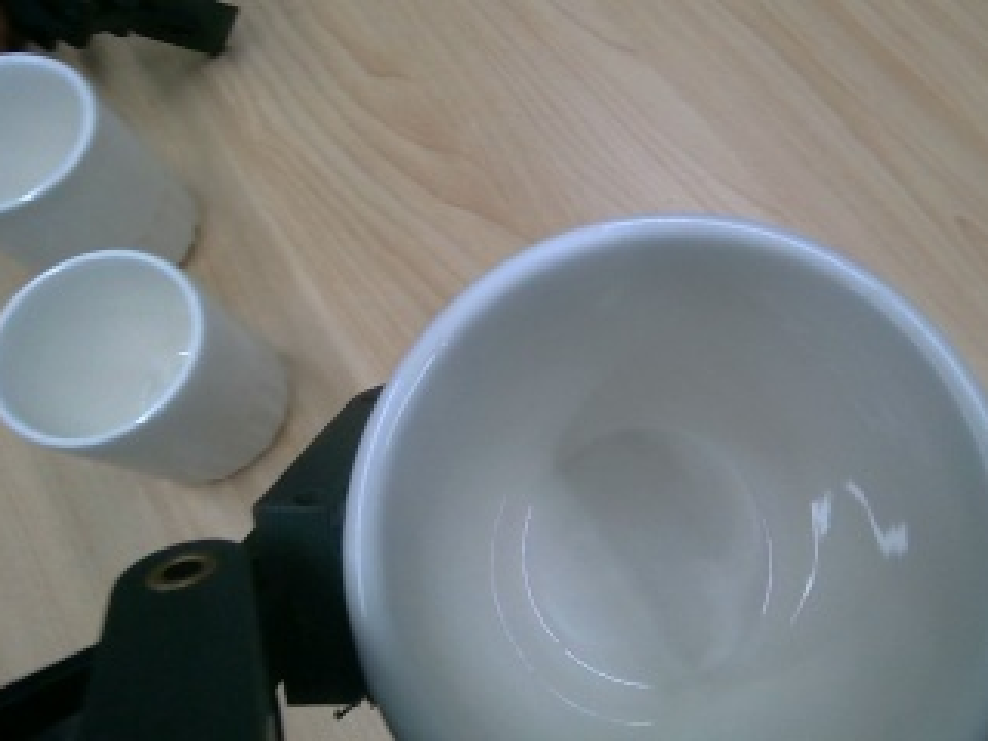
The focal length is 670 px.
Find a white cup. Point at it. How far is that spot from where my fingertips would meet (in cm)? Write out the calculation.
Where the fingertips would meet: pixel (647, 409), depth: about 11.2 cm
White cup: pixel (131, 378), depth: about 23.4 cm
Forward = object depth - fingertip depth = 23.4 - 11.2 = 12.2 cm
Right of the fingertips: about -17.1 cm
Down from the fingertips: about -0.4 cm
Straight-line distance = sqrt(forward^2 + right^2 + down^2) = sqrt(12.2^2 + (-17.1)^2 + (-0.4)^2) = 21.0 cm
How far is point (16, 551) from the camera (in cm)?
24.1
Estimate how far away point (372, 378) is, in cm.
26.4
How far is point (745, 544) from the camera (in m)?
0.092
